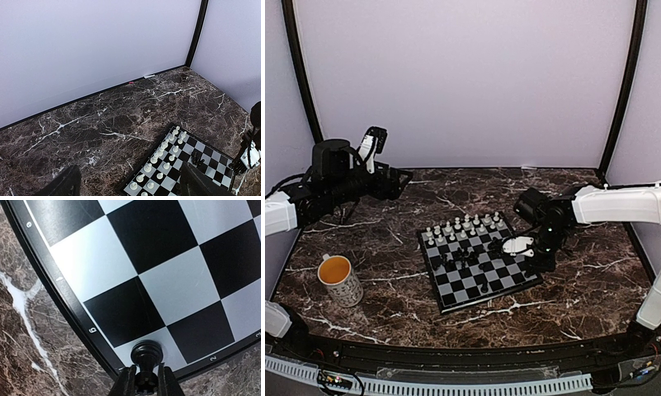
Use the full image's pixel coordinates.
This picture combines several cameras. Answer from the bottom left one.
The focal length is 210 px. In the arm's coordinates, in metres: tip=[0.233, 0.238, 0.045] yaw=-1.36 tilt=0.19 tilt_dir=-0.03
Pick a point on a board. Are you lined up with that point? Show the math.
Board: at (157, 233)
Spot straight below the gripper: (145, 363)
Offset right in the picture ~ 0.006 m
Offset up in the picture ~ 0.066 m
Picture right, in the arm's axes = (cos(yaw), sin(yaw)) = (cos(-1.36), sin(-1.36)) = (0.209, -0.978)
Picture up, in the arm's axes = (-sin(yaw), cos(yaw)) = (0.978, 0.209)
Move = offset right * picture right + offset up * picture up = 0.006 * (0.209, -0.978) + 0.066 * (0.978, 0.209) = (0.066, 0.008) m
New position = tip + move = (0.233, 0.238) + (0.066, 0.008) = (0.299, 0.246) m
Length of the move = sqrt(0.066**2 + 0.008**2) = 0.066 m
Lined up (within 0.02 m)? 0.066 >= 0.02, so no
